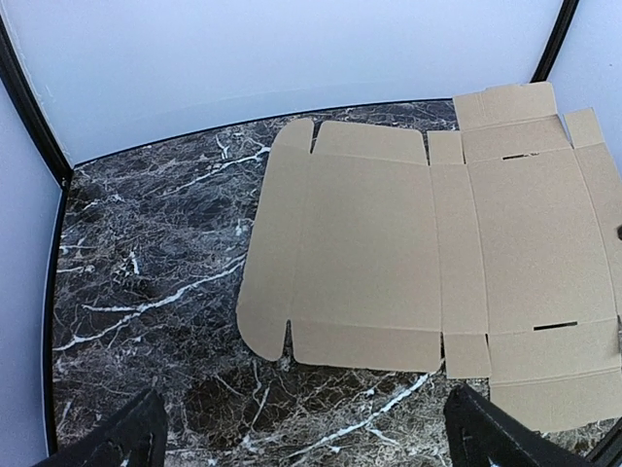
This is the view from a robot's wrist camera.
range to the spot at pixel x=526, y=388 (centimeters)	30.2
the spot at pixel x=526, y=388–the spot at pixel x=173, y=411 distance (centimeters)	39.9
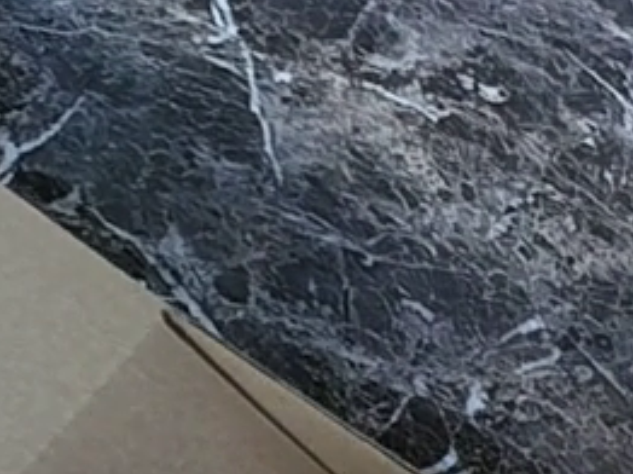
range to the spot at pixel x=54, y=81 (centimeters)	39.3
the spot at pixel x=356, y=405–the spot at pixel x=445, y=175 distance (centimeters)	12.2
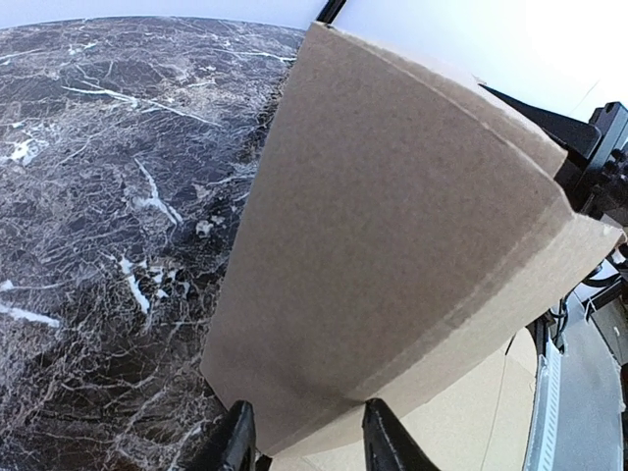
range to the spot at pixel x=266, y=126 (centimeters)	36.0
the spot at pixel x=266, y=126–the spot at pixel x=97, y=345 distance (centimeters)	28.5
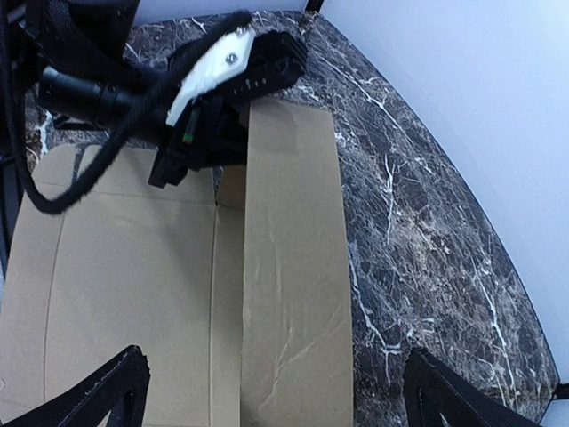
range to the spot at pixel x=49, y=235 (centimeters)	27.4
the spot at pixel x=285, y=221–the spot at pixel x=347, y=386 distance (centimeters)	9.3
